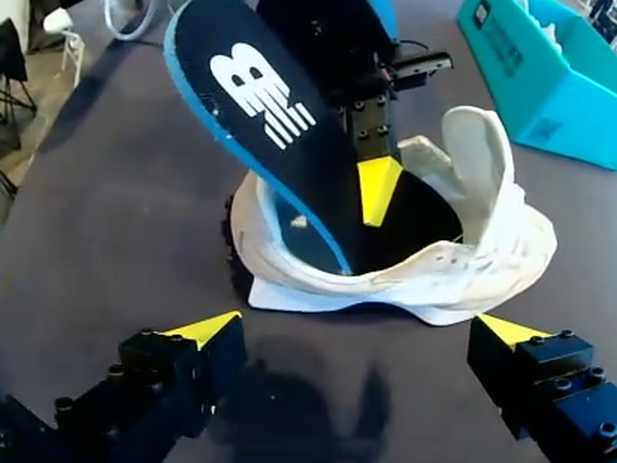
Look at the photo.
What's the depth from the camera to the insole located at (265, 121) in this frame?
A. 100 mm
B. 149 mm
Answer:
A
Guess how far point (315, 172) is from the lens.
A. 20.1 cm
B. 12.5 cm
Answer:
B
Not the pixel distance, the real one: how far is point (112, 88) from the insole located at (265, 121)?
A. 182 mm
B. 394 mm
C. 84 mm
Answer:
B
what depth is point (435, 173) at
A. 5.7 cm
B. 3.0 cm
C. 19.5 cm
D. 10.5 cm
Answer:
C
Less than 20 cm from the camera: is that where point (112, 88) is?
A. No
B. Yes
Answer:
A
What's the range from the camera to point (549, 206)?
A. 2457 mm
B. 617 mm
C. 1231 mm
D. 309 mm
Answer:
D
